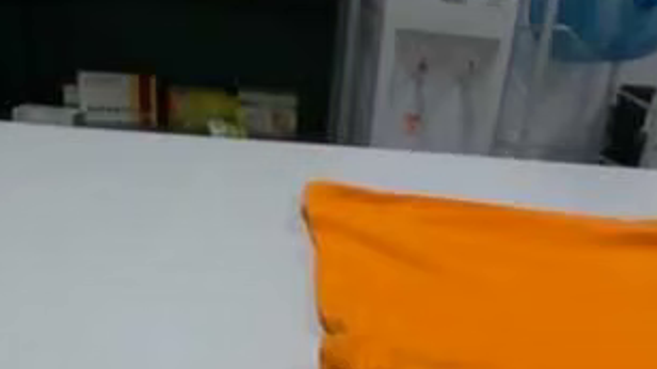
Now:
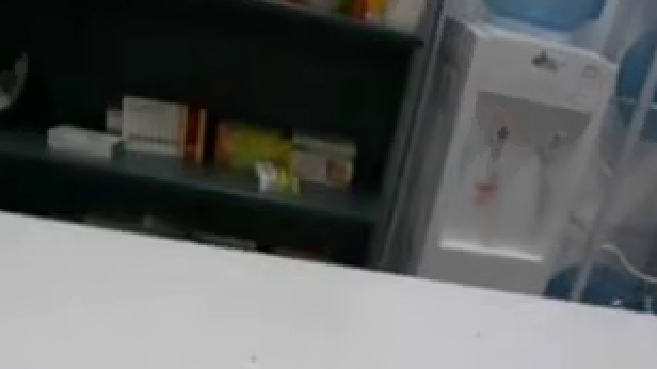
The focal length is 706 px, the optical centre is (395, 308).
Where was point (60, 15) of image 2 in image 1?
[9, 2]
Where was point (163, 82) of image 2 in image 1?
[113, 55]
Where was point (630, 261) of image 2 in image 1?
hidden
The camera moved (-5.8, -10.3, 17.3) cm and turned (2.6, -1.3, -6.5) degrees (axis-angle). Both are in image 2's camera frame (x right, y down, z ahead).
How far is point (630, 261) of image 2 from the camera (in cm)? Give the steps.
Same point in image 1: hidden, so can't triangulate
Estimated depth ≈ 193.7 cm
